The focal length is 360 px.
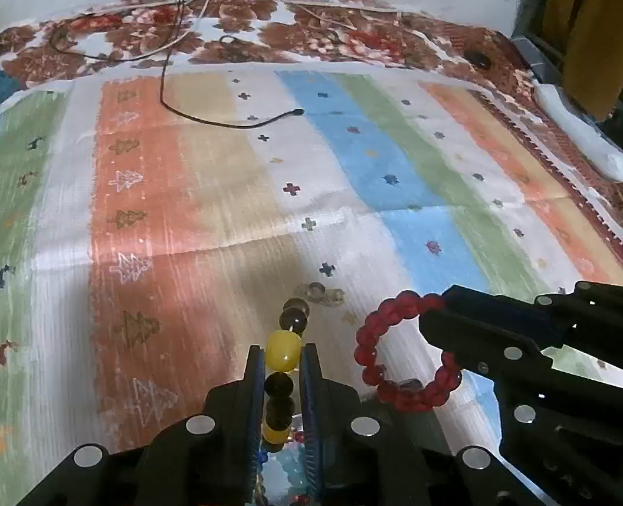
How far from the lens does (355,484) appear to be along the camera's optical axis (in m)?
0.064

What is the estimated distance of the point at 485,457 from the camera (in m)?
0.064

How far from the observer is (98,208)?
1.143ft

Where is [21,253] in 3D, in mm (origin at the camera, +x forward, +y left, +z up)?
(286, 297, 4)

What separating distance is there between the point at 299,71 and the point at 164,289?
0.532m

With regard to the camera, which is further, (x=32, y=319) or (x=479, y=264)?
(x=479, y=264)

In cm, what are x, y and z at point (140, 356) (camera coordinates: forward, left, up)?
(26.2, 13.8, -8.4)

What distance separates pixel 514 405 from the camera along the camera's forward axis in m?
0.090

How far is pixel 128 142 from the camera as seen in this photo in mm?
425

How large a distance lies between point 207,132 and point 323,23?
560mm

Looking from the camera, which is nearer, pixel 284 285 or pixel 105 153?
pixel 284 285

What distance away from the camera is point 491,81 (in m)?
0.911

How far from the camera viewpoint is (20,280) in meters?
0.269

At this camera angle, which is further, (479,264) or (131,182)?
(479,264)

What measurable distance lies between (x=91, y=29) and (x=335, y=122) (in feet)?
2.063

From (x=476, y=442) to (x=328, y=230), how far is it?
265 mm

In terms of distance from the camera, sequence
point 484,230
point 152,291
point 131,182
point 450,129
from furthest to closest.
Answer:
point 450,129, point 484,230, point 131,182, point 152,291

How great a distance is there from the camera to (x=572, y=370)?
0.347 meters

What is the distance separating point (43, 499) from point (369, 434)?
0.234 feet

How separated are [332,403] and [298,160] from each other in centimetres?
41.2

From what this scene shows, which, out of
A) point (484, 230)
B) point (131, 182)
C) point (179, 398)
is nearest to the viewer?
point (179, 398)

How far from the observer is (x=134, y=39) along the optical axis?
610 mm

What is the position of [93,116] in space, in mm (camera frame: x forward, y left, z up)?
(447, 322, 211)
